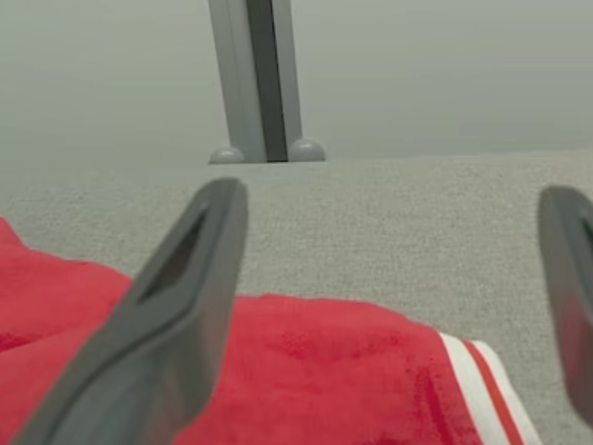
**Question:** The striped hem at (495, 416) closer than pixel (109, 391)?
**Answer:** no

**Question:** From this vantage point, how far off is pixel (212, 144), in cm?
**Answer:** 78.8 cm

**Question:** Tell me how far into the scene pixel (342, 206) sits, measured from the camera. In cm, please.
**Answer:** 40.6 cm

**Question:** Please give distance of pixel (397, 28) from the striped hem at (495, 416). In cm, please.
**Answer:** 56.9 cm

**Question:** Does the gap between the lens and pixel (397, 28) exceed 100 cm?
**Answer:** no

